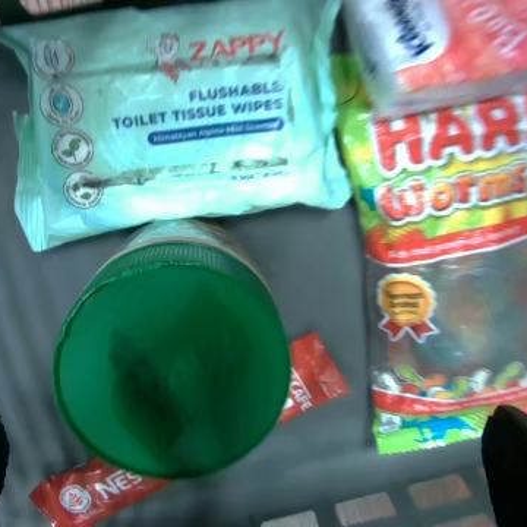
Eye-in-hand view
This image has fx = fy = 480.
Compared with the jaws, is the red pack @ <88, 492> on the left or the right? Pretty sure it's left.
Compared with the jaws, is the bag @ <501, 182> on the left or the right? Pretty sure it's right.
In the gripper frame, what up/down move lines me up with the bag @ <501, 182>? For the arm to point straight at the bag @ <501, 182>, its up/down shift in the gripper's frame is 2.1 centimetres up.
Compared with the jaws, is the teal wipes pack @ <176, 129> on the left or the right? Pretty sure it's left.
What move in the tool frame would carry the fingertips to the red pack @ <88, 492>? The TCP reaches the red pack @ <88, 492> after a tool-frame translation of 7.3 centimetres to the left, 11.3 centimetres down and 7.5 centimetres forward.
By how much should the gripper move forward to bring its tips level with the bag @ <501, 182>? 10.6 centimetres or so.
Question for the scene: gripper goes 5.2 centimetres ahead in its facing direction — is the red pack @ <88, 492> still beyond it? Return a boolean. True
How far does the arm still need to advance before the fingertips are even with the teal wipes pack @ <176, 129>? 10.4 centimetres in the pointing direction.
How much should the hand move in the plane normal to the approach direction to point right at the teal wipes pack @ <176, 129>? You'd move 2.6 centimetres to the left and 4.1 centimetres up.
